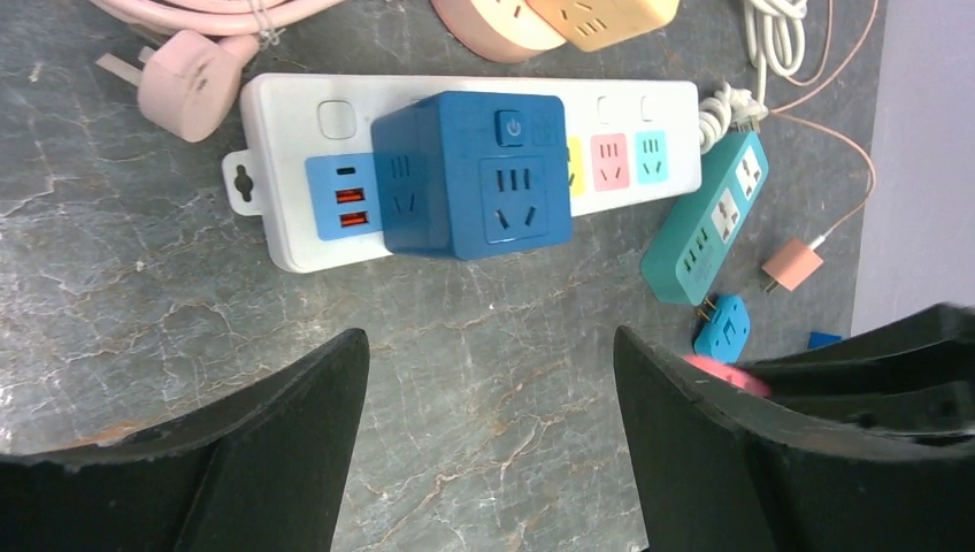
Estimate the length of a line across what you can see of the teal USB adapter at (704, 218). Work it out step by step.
Physical size ≈ 15.9 cm
Opposite edges: (662, 301), (750, 131)
Size in the image = √((750 − 662)² + (301 − 131)²) = 191 px
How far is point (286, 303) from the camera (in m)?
0.227
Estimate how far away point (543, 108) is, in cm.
19.3
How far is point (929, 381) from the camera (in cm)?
23.6
